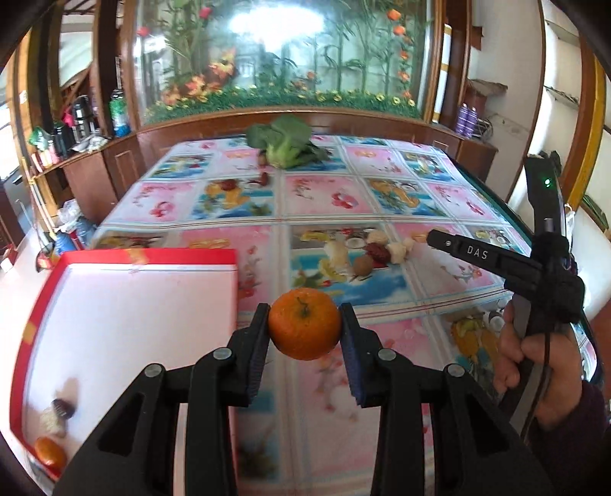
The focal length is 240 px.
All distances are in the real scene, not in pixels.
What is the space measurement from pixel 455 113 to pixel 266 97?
1.241 m

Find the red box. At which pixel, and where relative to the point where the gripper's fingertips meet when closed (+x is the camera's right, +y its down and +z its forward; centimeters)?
(134,256), offset (-18.7, -2.9, 8.2)

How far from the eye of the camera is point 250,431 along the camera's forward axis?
0.130 metres

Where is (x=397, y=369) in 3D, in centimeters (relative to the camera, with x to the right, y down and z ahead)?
(3.3, 4.1, 6.9)

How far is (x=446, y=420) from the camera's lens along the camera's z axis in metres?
0.048

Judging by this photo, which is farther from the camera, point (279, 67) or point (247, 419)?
point (279, 67)

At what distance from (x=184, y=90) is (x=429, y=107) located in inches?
57.70

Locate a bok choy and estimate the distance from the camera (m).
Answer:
(286, 147), 0.406 m

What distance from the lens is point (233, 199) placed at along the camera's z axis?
0.348 metres

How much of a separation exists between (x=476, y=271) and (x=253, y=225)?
310 millimetres

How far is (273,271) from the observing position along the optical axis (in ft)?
0.808

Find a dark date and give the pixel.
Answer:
[63,407]

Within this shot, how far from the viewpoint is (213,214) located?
0.318m

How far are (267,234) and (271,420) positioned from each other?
0.209 metres

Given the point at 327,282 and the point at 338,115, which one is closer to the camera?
the point at 327,282

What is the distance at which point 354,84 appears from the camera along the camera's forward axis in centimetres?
109.5

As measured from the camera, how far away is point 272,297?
222mm

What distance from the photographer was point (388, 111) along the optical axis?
1.180 m

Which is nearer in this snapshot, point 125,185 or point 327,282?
point 327,282

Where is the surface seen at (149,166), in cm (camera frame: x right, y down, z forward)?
(-95.3, -52.5, 116.2)
